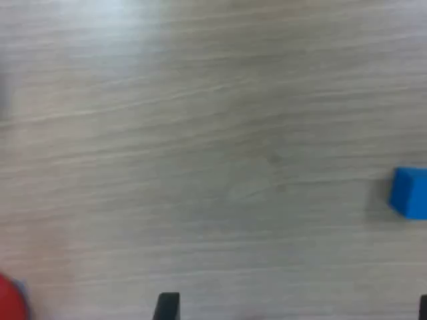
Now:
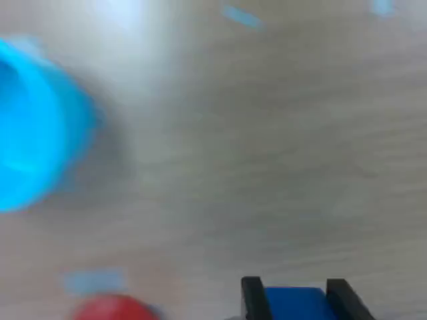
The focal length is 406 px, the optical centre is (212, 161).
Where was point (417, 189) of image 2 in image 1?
[334, 182]
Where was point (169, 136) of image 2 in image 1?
[60, 96]
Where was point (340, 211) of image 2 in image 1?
[248, 199]
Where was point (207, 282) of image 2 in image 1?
[98, 265]
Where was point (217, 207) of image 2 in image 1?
[112, 183]
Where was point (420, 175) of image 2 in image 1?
[338, 167]
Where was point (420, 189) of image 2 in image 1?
[336, 182]
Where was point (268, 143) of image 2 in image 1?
[173, 116]
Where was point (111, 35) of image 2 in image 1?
out of view
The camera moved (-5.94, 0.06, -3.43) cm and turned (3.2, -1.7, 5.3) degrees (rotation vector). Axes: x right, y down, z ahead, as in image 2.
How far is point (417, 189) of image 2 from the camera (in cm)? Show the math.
Same point in image 1: (334, 182)
Lens distortion: small
With the camera's turn undone = (334, 182) rotated by (-3.2, 1.7, -5.3) degrees = (350, 193)
Shift in x = 350 - 417 = -67 px
Pixels from centre = 350 - 212 = 138 px
Depth = (focal length × move right - pixels from centre × move ahead) / shift = (406 × (-5.94) - 138 × (-3.43)) / (-67) = (-2411.64 - (-473.34)) / (-67) = -1938.3 / (-67) = 28.9 cm
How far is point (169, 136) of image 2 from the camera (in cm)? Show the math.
Same point in image 1: (60, 96)
Lens distortion: small
With the camera's turn undone = (60, 96) rotated by (-3.2, 1.7, -5.3) degrees = (70, 133)
Shift in x = 70 - 169 = -99 px
Pixels from centre = 70 - 212 = -142 px
Depth = (focal length × move right - pixels from centre × move ahead) / shift = (406 × (-5.94) - (-142) × (-3.43)) / (-99) = (-2411.64 - 487.06) / (-99) = -2898.7 / (-99) = 29.3 cm
